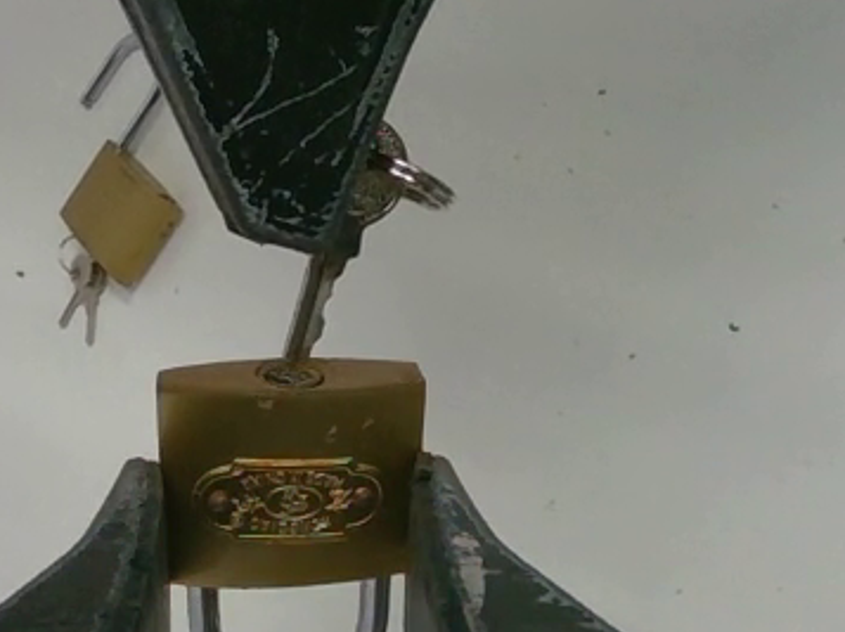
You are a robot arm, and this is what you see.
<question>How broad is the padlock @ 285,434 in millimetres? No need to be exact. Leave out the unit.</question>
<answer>34</answer>
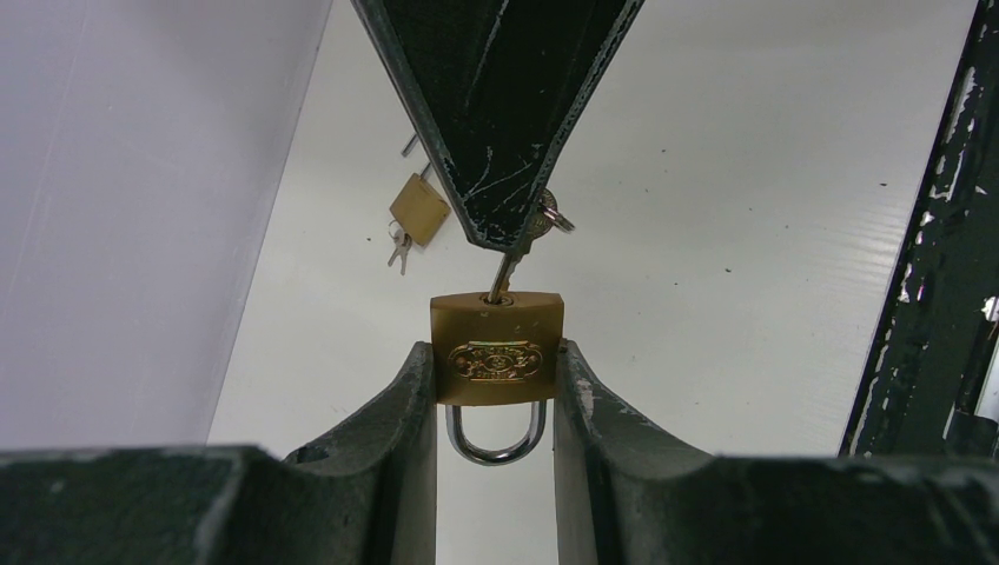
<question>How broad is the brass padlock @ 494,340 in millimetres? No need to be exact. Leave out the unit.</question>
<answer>34</answer>
